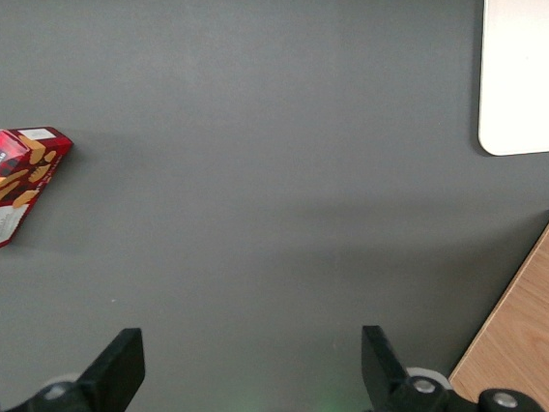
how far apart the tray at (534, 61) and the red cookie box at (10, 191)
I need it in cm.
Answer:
76.2 centimeters
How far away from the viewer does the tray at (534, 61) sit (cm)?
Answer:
52.9 centimeters
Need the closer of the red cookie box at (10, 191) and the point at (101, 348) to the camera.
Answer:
The red cookie box at (10, 191)
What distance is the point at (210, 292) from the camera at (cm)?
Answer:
62.9 centimeters
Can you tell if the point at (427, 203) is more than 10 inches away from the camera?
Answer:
Yes
